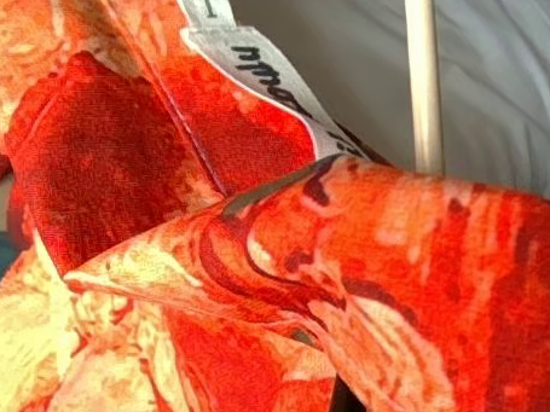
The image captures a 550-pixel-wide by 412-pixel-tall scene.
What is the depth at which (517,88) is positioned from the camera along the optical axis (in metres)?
0.568

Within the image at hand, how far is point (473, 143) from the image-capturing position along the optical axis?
0.530m

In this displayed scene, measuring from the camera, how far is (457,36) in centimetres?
56.6

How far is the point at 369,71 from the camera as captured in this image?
1.715ft

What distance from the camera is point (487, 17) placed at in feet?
1.921

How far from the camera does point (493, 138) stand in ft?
1.776
